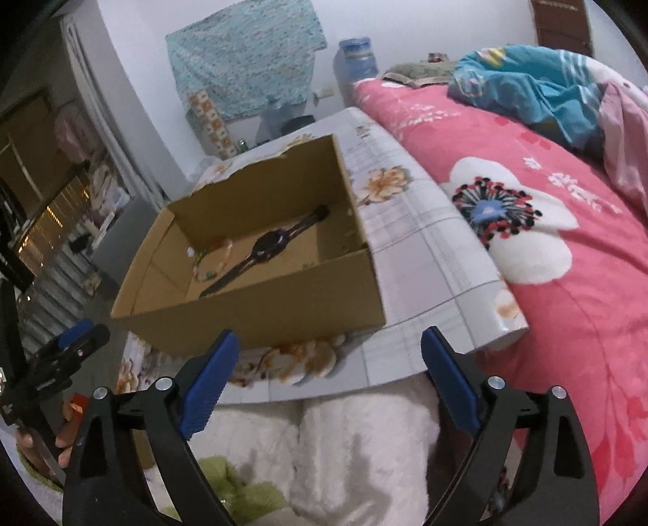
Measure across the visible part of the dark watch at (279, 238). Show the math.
True size ≈ 19.9 cm
Edges: (216, 280), (327, 207)
Size in the image = sqrt((327 - 216)^2 + (280 - 207)^2) = 133 px
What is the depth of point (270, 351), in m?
0.252
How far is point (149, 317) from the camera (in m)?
0.193
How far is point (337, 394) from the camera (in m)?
0.206
